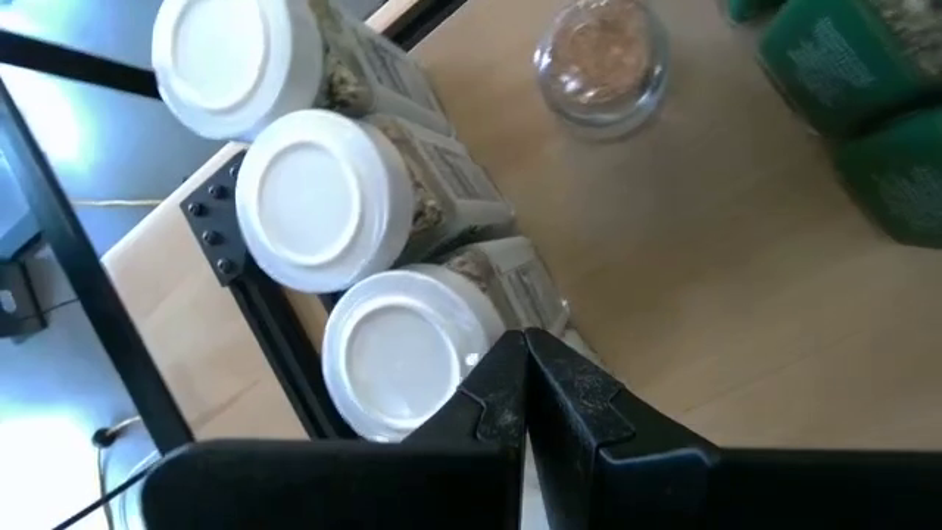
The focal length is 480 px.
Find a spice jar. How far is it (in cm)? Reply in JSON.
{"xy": [599, 59], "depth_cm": 13.7}
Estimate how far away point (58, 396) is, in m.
1.58
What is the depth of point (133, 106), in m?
1.36
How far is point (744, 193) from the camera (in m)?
0.18
